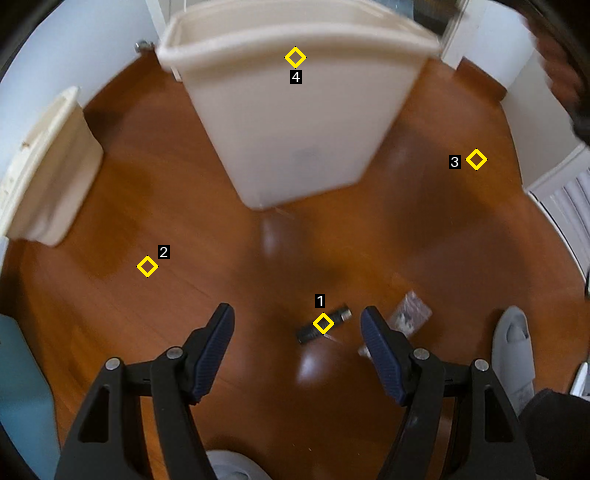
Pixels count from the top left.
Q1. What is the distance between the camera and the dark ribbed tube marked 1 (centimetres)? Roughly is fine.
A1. 31

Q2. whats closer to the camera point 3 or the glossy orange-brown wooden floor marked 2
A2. glossy orange-brown wooden floor marked 2

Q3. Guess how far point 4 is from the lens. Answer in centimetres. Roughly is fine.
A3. 12

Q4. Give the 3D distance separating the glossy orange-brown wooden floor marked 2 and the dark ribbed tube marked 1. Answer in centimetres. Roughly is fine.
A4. 30

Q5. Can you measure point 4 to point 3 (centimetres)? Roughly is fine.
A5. 55

